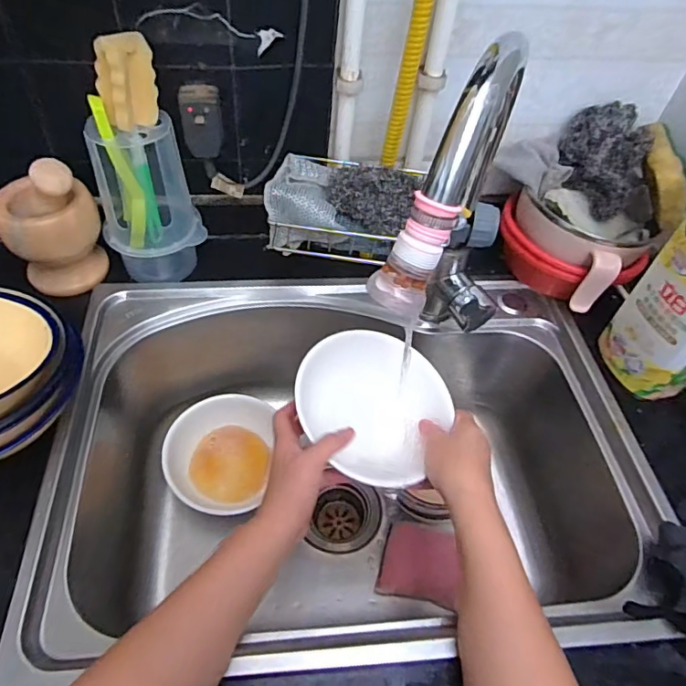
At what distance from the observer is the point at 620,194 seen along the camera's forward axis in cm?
61.4

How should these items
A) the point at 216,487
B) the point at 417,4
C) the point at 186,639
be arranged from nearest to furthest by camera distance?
the point at 186,639 → the point at 417,4 → the point at 216,487

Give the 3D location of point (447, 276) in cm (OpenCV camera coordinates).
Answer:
(11.3, -7.3, 57.4)

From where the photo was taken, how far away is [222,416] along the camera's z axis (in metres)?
0.70

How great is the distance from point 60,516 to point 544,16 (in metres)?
0.69

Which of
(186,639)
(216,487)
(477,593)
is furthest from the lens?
(216,487)

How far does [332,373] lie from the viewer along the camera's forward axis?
548 mm

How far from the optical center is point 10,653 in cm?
36.9

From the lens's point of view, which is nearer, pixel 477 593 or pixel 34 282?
pixel 477 593

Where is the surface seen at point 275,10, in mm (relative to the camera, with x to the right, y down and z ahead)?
(-68, -330, 511)

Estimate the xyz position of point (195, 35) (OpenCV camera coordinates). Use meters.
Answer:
(-0.150, -0.312, 0.518)

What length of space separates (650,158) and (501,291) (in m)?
0.21

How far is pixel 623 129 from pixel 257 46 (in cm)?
41.5

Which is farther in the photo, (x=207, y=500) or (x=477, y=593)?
(x=207, y=500)

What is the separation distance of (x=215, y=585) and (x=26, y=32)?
560 mm

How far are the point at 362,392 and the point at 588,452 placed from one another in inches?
9.98

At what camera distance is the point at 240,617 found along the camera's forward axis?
37.6 centimetres

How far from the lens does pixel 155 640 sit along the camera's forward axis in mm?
333

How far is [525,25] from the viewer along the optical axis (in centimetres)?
56.0

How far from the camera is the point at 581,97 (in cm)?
62.8

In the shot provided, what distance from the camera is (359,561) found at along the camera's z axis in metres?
0.64

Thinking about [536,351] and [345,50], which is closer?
[345,50]

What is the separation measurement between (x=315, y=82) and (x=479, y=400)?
0.45 meters
